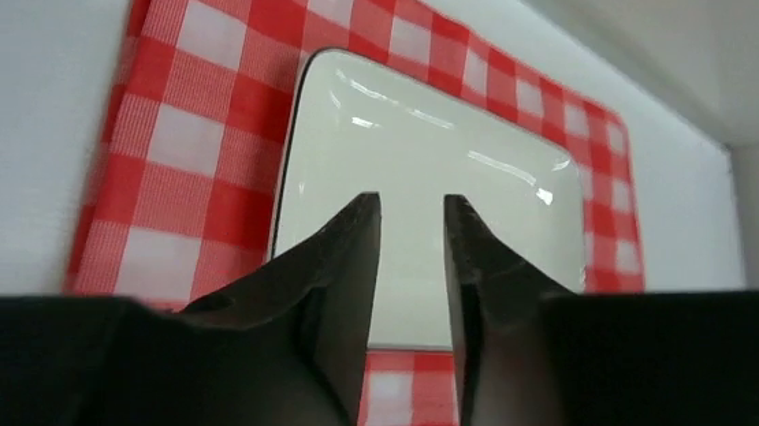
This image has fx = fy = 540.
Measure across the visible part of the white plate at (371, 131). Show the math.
Actual size ≈ 16.4 cm
Edges: (370, 341), (474, 108)
Apparent size = √((474 - 370)² + (341 - 108)²) = 255 px
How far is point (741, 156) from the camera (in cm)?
83.9
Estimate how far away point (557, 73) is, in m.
0.51
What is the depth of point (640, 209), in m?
0.56
